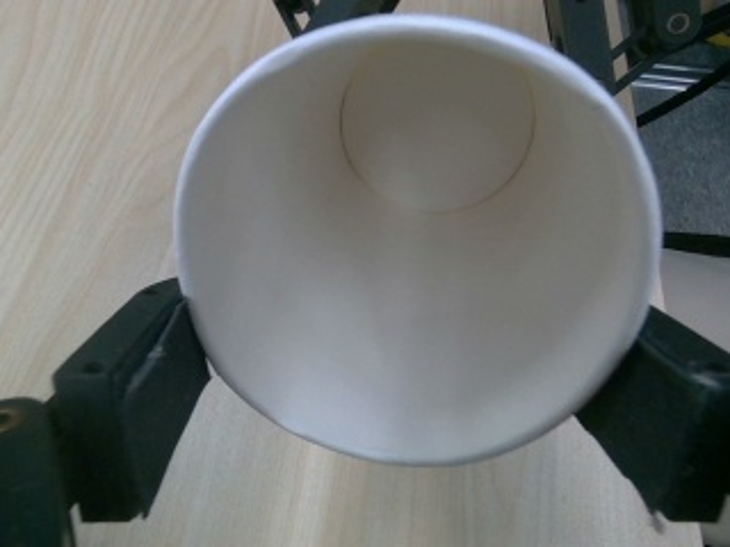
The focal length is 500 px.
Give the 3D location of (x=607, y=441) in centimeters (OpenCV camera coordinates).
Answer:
(4.0, 2.8, 8.5)

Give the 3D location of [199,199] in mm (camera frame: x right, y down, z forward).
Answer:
(-27, -12, 78)

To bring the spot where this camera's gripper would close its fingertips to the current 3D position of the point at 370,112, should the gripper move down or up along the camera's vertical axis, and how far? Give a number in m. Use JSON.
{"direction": "up", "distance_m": 0.047}

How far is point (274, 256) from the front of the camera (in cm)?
10.0

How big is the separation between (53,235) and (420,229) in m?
0.19

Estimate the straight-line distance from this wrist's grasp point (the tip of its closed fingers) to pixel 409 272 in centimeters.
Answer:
1.4

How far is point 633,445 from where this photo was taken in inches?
3.13

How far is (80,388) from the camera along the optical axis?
0.06 metres

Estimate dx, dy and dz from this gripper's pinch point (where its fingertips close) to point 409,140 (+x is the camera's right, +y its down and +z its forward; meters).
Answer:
(0.009, -0.041, 0.013)

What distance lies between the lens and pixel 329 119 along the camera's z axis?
11.4cm

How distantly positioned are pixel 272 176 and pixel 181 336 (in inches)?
1.37

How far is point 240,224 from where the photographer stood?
90mm

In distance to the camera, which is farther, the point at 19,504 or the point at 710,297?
the point at 710,297

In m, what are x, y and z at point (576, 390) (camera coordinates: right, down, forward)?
(0.034, 0.019, 0.082)

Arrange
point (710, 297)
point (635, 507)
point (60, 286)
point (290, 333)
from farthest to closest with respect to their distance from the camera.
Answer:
point (710, 297) > point (60, 286) > point (635, 507) > point (290, 333)

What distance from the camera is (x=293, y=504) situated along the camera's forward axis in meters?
0.18

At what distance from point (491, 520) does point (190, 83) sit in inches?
10.42

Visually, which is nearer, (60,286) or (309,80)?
(309,80)

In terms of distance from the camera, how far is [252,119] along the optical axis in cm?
8.0

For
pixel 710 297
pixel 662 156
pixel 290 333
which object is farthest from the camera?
pixel 662 156

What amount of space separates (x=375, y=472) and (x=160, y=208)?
0.16m

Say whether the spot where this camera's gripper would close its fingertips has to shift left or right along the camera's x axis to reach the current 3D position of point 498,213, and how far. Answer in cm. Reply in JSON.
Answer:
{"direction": "right", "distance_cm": 3.1}

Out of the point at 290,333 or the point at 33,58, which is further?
the point at 33,58

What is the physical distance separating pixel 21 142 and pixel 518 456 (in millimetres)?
285

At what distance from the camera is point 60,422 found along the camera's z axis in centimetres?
6.4

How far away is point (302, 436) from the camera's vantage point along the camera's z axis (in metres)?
0.09

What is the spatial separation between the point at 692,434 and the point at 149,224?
22.6 cm
